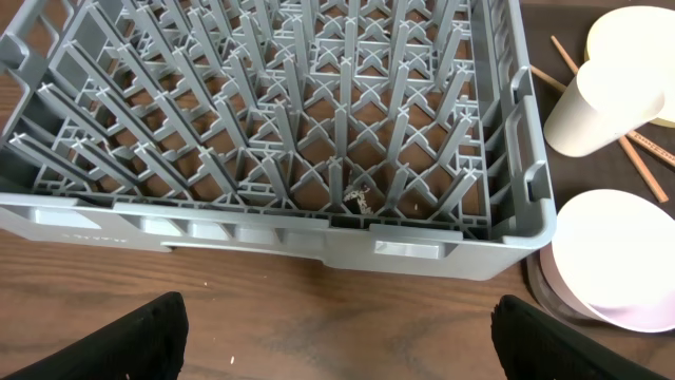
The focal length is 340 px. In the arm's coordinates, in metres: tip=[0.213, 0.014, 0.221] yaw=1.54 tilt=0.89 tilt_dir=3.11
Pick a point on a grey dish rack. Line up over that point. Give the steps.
Grey dish rack: pixel (312, 128)
Spot straight below the gripper: (336, 336)
Gap right in the picture ~ -0.028 m
Gap up in the picture ~ 0.202 m
Picture right, in the arm's axes = (cos(yaw), sin(yaw)) = (cos(1.54), sin(1.54)) = (0.031, 1.000)
Picture up, in the arm's axes = (-sin(yaw), cos(yaw)) = (-1.000, 0.031)
Move = gap right * picture right + gap up * picture up = -0.028 * (0.031, 1.000) + 0.202 * (-1.000, 0.031) = (-0.203, -0.022) m
New position = tip + move = (0.213, 0.014) + (-0.203, -0.022) = (0.010, -0.008) m
Length of the move = sqrt((-0.203)**2 + (-0.022)**2) = 0.204 m
Already lined up (within 0.02 m)? 0.204 >= 0.02, so no
